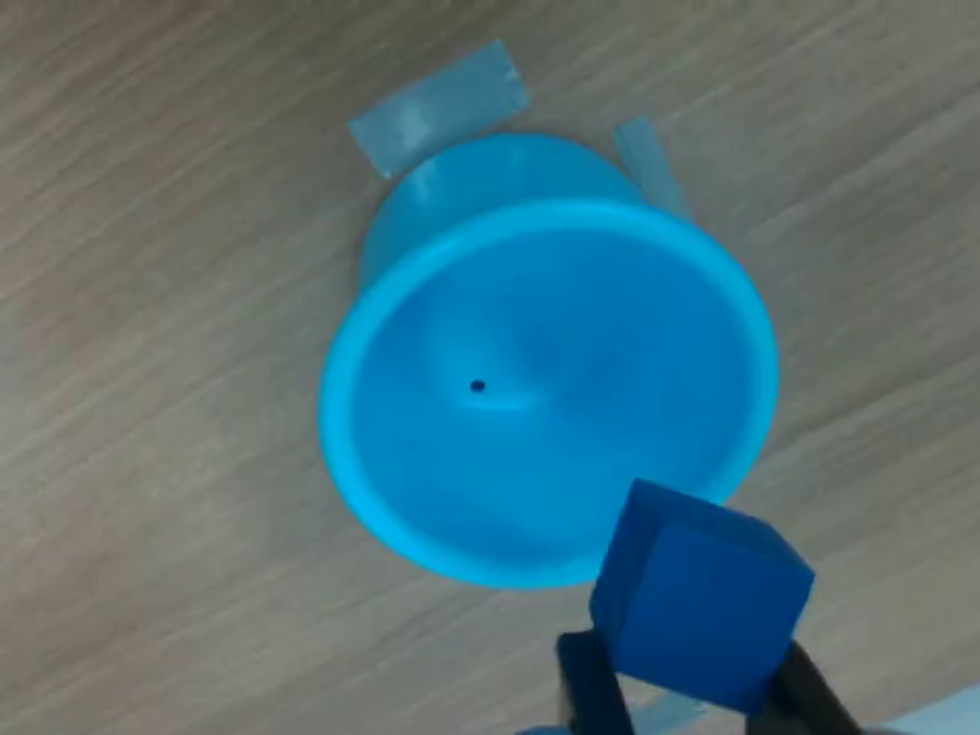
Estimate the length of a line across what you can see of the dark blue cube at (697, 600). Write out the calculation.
Physical span: about 3.1 cm
Edges: (666, 689), (730, 510)
Apparent span = sqrt((730 - 666)^2 + (689 - 510)^2) = 190 px
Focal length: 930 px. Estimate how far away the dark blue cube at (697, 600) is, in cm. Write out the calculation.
Depth = focal length * physical span / apparent span = 930 * 3.1 / 190 = 15.2 cm
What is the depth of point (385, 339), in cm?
23.7
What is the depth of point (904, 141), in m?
0.26
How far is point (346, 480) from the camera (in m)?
0.20
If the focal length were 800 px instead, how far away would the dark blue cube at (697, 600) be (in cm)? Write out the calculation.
Depth = focal length * physical span / apparent span = 800 * 3.1 / 190 = 13.1 cm
